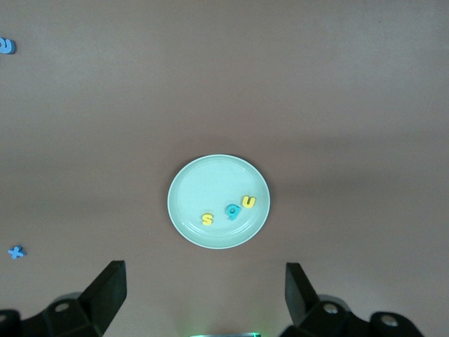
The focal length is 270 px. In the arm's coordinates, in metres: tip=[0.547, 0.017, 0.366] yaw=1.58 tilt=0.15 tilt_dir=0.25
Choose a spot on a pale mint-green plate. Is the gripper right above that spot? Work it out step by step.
Pale mint-green plate: pixel (212, 182)
Spot straight below the gripper: (211, 150)
Error right in the picture ≈ 0.001 m
Error up in the picture ≈ -0.063 m
Picture right, in the arm's axes = (cos(yaw), sin(yaw)) = (cos(1.58), sin(1.58)) = (-0.009, 1.000)
Picture up, in the arm's axes = (-sin(yaw), cos(yaw)) = (-1.000, -0.009)
Move = error right × picture right + error up × picture up = 0.001 × (-0.009, 1.000) + (-0.063) × (-1.000, -0.009) = (0.063, 0.002) m
Target = tip + move = (0.547, 0.017) + (0.063, 0.002) = (0.610, 0.019) m
Distance to move = √(0.063² + 0.002²) = 0.063 m
Lined up (within 0.02 m)? 0.063 ≥ 0.02, so no
